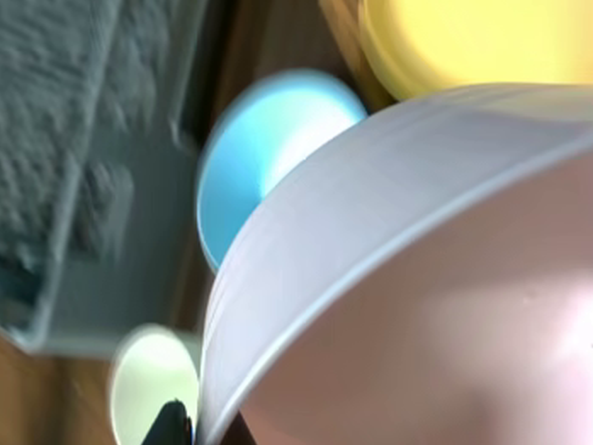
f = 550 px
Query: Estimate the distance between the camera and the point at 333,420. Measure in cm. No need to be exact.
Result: 14
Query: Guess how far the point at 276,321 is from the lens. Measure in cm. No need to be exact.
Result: 8
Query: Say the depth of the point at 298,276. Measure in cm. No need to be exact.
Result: 8
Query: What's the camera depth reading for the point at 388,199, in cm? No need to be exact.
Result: 8
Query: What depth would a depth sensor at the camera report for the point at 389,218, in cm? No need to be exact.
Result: 8
